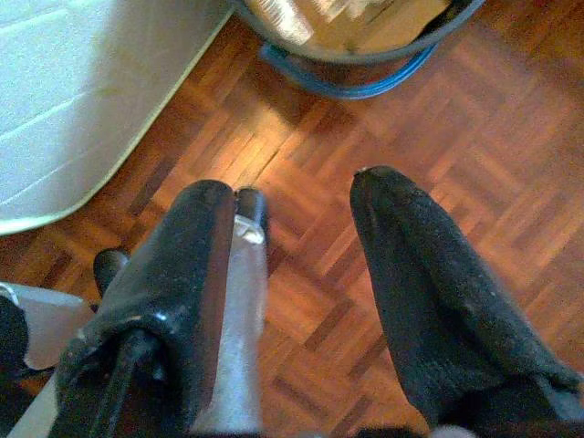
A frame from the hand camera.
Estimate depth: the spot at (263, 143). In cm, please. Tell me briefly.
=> Approximately 62.1 cm.
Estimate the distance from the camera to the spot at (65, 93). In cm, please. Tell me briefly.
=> 36.5 cm or so.
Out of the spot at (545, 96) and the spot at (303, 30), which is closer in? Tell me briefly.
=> The spot at (303, 30), I think.
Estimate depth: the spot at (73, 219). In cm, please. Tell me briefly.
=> About 63.1 cm.
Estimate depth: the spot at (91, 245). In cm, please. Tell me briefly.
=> 63.8 cm or so.
